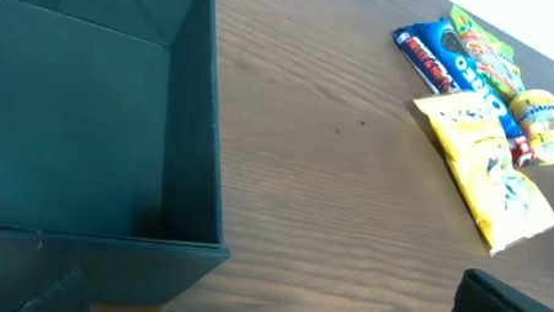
Prompt: Between the yellow packet and the matte black square cardboard box, which is nearer the lens?
Response: The matte black square cardboard box.

Prompt: Tell me the actual length of the yellow packet. Measure in millimeters.
Response: Approx. 159 millimeters.

